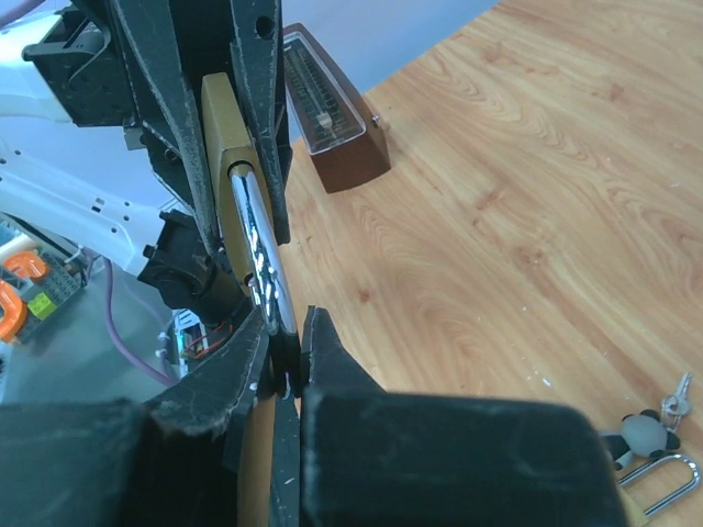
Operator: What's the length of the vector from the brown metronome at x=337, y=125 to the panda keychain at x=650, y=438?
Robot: 43.2 centimeters
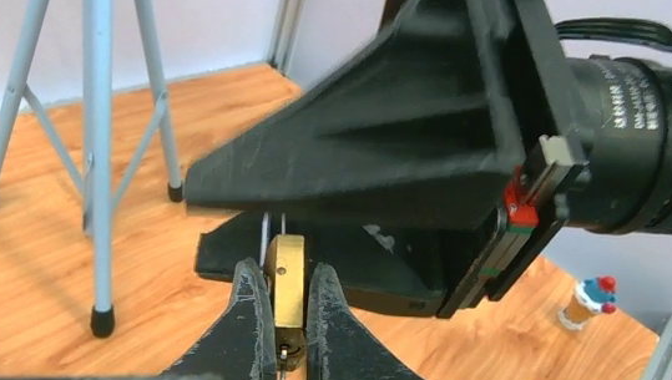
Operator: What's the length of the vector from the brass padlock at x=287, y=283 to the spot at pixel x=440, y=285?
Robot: 6.4 centimeters
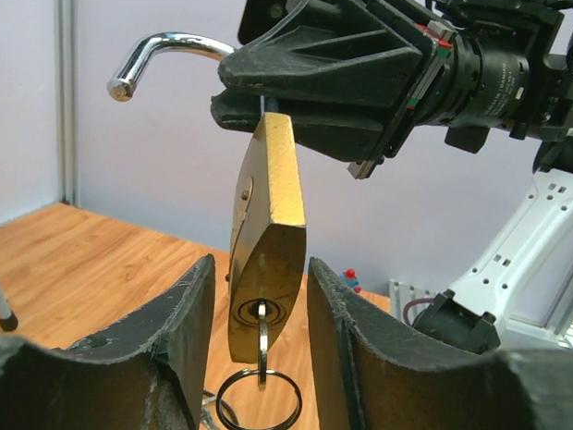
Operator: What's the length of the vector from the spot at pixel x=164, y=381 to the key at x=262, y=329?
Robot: 3.9 centimeters
